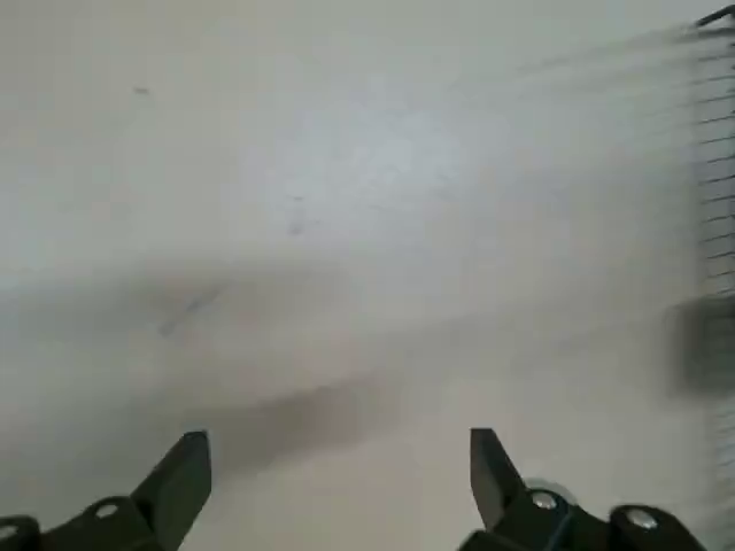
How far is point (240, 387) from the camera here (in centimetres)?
24.5

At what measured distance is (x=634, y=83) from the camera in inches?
10.49

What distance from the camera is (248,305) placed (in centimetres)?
24.0

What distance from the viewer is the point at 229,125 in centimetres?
22.8

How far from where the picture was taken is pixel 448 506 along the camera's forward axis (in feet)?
0.908

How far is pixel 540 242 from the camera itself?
0.267 m

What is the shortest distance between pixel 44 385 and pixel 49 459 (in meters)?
0.041

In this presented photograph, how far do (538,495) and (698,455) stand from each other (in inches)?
11.62

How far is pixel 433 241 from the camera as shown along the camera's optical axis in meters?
0.255

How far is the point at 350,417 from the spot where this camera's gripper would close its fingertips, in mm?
106

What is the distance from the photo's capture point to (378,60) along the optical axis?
0.780ft

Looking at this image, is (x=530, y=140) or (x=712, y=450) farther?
(x=712, y=450)

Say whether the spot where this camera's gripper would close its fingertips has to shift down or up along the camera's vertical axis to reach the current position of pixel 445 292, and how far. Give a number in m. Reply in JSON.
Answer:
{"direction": "up", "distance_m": 0.046}

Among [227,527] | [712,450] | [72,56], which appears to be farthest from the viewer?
[712,450]

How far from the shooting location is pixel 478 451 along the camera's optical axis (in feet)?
0.416

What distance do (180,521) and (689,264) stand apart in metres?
0.320

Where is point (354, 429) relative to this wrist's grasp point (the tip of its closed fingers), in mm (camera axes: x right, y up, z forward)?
(0, -34, 104)

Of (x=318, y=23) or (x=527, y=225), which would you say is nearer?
(x=318, y=23)

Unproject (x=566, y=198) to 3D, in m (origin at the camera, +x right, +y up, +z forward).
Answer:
(0.119, 0.048, 0.267)

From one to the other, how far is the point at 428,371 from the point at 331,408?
0.200 feet

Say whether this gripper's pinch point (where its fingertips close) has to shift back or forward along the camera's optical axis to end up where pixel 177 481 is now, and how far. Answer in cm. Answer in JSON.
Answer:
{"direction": "back", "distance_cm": 4.1}

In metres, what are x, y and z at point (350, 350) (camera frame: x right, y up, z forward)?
(-0.010, -0.042, 0.254)

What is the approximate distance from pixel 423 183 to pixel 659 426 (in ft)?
0.764

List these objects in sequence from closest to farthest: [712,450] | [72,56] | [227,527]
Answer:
[72,56] < [227,527] < [712,450]

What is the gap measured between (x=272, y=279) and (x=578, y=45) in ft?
0.728

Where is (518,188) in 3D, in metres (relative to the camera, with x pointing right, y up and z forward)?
(0.088, 0.052, 0.261)
